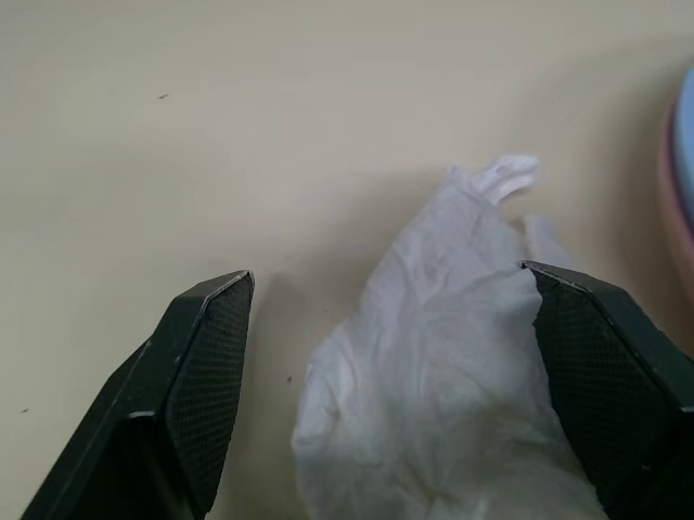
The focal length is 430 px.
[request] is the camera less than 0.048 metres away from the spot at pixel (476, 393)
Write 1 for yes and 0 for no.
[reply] 0
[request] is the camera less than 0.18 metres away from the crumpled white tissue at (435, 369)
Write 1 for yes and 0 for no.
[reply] 1
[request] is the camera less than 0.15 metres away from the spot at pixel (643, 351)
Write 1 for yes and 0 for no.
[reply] 1
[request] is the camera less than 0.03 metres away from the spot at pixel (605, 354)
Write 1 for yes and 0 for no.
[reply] 0
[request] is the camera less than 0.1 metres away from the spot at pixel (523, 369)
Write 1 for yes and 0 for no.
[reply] 1
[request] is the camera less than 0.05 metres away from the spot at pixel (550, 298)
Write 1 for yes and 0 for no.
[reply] 0
